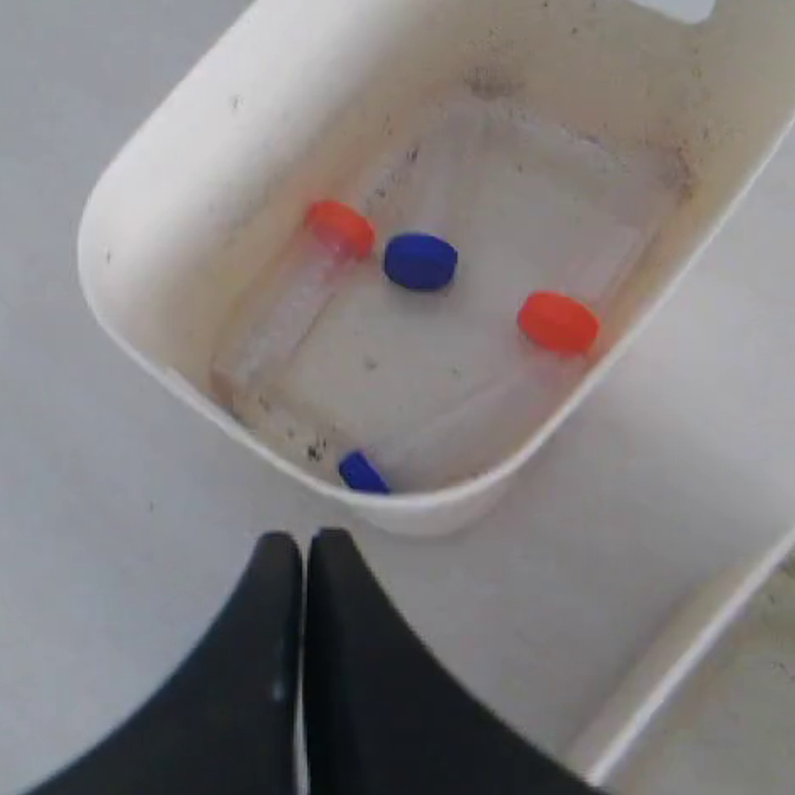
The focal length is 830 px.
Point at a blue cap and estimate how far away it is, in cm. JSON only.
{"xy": [419, 260], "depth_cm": 39.0}
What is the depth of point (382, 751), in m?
0.066
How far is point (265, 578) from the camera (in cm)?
9.9
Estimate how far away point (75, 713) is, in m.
0.374
